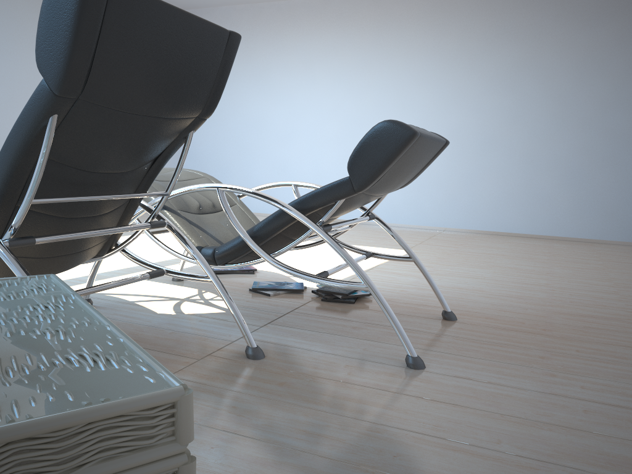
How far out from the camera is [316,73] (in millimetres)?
7316

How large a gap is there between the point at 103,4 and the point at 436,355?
175 centimetres

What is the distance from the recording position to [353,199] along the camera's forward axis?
234cm

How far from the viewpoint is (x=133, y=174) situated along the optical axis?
6.64 ft

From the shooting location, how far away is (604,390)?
1.97m

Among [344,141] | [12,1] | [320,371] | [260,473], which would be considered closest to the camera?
[260,473]

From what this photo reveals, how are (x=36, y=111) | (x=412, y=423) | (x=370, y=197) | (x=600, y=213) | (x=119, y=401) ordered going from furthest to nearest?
(x=600, y=213), (x=370, y=197), (x=412, y=423), (x=36, y=111), (x=119, y=401)

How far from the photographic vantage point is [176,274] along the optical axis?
2.28m

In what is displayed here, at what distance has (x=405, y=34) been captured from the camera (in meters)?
6.79

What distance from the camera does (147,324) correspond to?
2547 millimetres

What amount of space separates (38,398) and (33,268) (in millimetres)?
1535

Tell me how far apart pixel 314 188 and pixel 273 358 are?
45.8 inches

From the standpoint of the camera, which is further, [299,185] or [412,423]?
[299,185]

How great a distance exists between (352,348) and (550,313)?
1335 mm

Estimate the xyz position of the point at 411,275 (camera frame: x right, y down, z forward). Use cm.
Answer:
(69, 28, 394)

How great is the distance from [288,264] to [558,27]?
14.2ft

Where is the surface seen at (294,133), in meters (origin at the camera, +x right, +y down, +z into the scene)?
(-0.30, -1.42, 7.54)

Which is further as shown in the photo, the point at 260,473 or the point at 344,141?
the point at 344,141

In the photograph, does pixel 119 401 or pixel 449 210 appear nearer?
pixel 119 401

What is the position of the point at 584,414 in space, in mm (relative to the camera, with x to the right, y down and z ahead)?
(871, 575, 1773)

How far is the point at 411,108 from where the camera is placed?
6.86 metres

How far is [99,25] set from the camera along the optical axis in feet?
4.79

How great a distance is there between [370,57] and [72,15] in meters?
6.00
